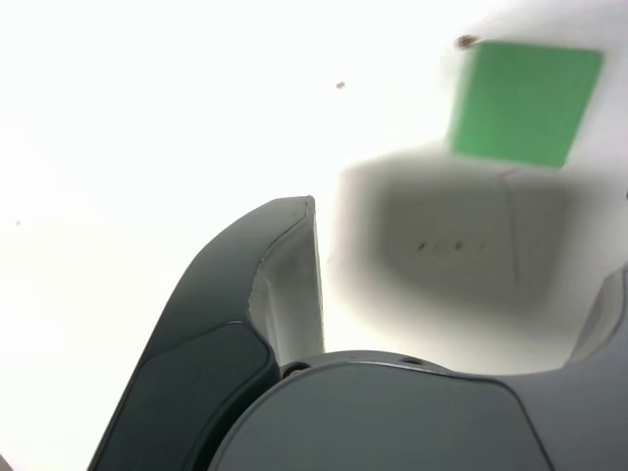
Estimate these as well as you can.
3.6 in of clearance, enough for the green cube? (yes/no) Answer: yes
